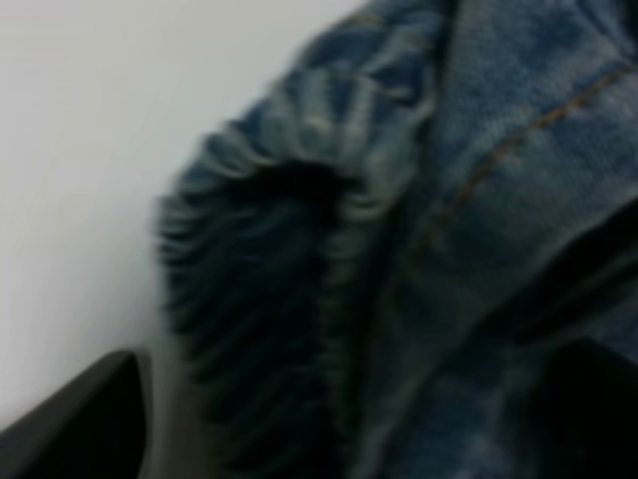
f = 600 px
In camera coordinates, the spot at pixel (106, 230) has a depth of 11 centimeters.
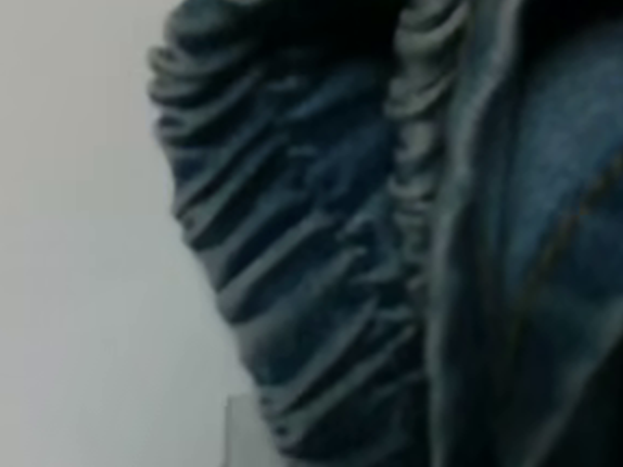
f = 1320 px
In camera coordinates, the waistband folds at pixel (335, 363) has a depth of 16 centimeters.
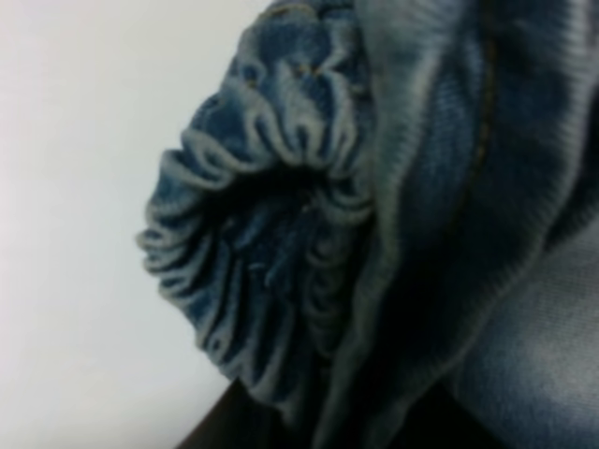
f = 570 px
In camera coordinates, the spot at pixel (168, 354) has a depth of 14 centimeters.
